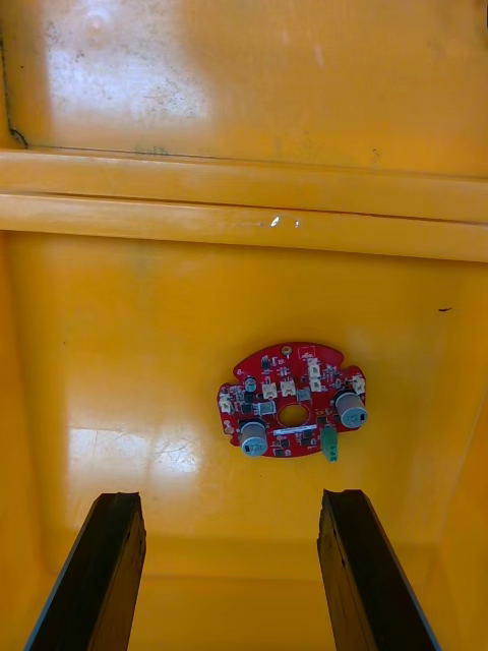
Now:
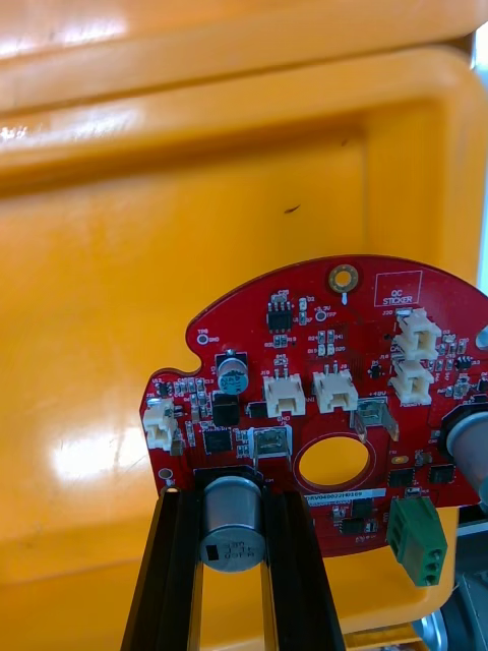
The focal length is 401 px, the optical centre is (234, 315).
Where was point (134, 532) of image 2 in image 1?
[207, 552]
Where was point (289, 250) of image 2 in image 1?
[431, 341]
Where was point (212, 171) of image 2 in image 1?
[393, 264]
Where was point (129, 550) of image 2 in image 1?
[195, 567]
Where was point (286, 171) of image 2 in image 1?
[451, 278]
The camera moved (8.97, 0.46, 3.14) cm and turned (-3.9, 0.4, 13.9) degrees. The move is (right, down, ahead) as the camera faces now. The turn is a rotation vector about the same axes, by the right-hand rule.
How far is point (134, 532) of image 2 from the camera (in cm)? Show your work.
Match in image 1: (207, 552)
Lens distortion: small
With the camera's turn undone = (207, 552) rotated by (3.9, -0.4, -13.9) degrees = (258, 517)
Parallax in x = 258 - 134 = 124 px
Pixels from centre = 258 - 234 = 24 px
Depth = (focal length · move right - pixels from centre · move ahead) / parallax = (401 · 8.97 - 24 · 3.14) / 124 = (3596.97 - 75.36) / 124 = 3521.61 / 124 = 28.4 cm
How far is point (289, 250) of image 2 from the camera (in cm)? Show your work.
Match in image 1: (431, 341)
Lens distortion: small
With the camera's turn undone = (431, 341) rotated by (3.9, -0.4, -13.9) degrees = (425, 266)
Parallax in x = 425 - 289 = 136 px
Pixels from centre = 425 - 234 = 191 px
Depth = (focal length · move right - pixels from centre · move ahead) / parallax = (401 · 8.97 - 191 · 3.14) / 136 = (3596.97 - 599.74) / 136 = 2997.23 / 136 = 22.0 cm
